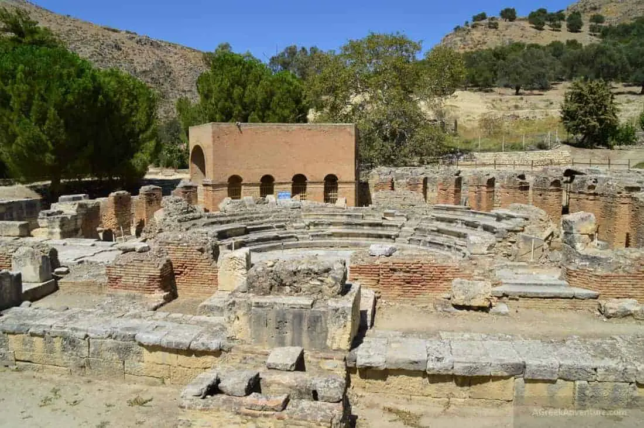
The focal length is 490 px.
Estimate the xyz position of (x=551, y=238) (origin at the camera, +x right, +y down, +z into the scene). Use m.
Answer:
(5.94, 0.64, 12.82)

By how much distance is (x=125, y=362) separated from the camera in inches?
251

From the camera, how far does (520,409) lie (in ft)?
18.0

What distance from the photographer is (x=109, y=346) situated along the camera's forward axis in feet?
21.0

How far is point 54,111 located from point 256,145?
32.2 feet

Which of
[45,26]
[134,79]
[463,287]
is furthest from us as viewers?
[45,26]

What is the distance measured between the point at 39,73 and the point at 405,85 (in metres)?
20.3

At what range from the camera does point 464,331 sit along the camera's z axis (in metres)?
7.44

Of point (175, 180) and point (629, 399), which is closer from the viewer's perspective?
point (629, 399)

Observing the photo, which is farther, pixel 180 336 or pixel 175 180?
pixel 175 180

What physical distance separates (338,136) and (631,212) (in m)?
13.0

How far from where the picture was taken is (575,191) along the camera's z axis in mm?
16484

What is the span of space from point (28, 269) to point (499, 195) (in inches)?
634

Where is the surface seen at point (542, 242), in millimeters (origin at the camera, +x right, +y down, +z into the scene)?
(4924, 641, 11047)

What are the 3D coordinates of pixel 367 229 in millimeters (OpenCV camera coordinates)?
(1283, 441, 13805)

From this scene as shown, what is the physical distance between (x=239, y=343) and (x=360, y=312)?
2.10 metres

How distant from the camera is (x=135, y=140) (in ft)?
98.6

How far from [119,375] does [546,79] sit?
64.4 meters

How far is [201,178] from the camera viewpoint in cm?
2717

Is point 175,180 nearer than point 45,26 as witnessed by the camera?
Yes

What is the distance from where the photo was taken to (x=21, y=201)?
15.7 meters

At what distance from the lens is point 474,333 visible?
22.5 feet

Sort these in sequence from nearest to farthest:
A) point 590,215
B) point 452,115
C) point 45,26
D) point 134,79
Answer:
point 590,215 < point 134,79 < point 452,115 < point 45,26
